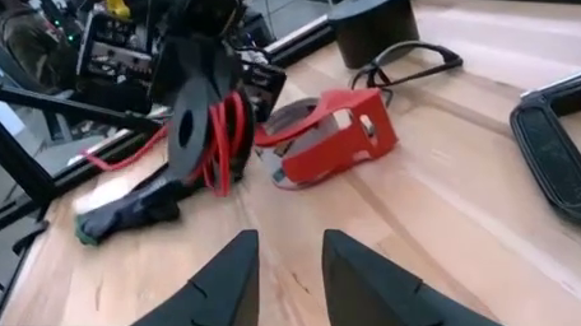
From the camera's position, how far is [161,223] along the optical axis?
45.6 centimetres

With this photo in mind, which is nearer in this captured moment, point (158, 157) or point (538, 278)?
point (538, 278)

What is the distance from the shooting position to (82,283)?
1.377 ft

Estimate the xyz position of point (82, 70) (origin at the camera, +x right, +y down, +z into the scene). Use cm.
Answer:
(-16.3, -7.2, 31.0)

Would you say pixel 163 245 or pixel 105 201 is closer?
pixel 163 245

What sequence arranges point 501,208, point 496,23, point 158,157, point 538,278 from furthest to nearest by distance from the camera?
point 158,157, point 496,23, point 501,208, point 538,278

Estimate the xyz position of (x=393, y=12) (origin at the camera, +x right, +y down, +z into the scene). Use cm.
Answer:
(12.5, -18.6, 52.9)

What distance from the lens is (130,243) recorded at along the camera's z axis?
44.7 centimetres

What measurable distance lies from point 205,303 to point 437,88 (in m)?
0.429

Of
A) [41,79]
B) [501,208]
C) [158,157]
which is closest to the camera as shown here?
[501,208]

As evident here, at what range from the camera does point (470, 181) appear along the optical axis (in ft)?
1.039

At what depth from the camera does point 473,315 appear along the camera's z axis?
0.219 ft

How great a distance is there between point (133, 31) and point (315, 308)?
25.0 centimetres

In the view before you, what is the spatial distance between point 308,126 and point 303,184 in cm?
6.2

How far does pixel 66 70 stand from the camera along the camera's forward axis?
89.17 inches

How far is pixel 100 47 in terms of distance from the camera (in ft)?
1.001

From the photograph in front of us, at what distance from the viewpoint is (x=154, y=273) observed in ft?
1.260

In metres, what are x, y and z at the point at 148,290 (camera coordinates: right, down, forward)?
(-0.131, 0.118, 0.363)

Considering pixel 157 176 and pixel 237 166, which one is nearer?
pixel 237 166

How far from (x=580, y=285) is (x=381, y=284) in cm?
20.3

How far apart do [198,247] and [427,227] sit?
209mm

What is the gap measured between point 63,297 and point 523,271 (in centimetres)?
42.0

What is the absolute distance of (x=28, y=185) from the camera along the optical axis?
0.652m
